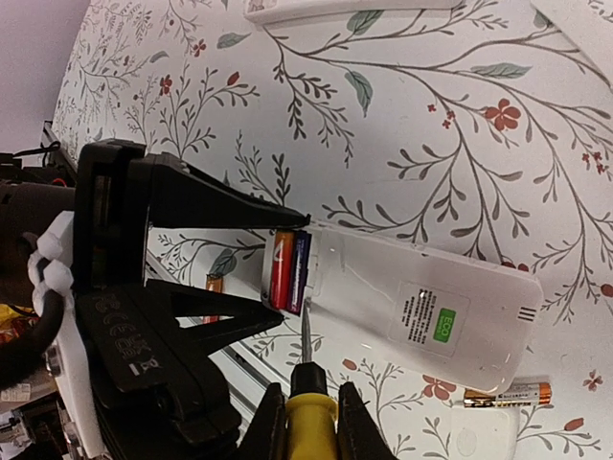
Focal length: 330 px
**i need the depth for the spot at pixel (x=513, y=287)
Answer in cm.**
roughly 10.8 cm

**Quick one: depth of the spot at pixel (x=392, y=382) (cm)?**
roughly 15.5 cm

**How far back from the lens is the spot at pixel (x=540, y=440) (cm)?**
roughly 11.3 cm

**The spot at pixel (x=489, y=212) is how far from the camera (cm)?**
roughly 12.8 cm

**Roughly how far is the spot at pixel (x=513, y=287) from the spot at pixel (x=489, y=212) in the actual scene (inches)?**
roughly 1.4 in

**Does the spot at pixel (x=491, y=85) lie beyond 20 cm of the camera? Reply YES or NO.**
NO

